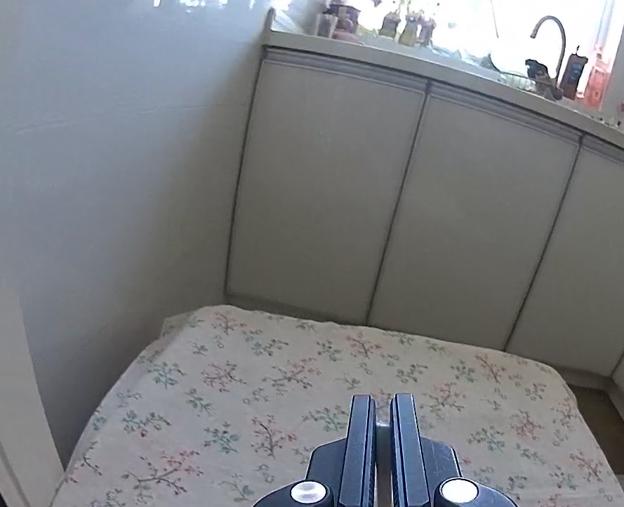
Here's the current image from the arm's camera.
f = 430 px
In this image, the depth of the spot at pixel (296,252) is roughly one hundred thirteen centimetres.
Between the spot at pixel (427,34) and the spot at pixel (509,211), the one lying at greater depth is the spot at pixel (427,34).
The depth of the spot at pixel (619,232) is ninety-five centimetres.
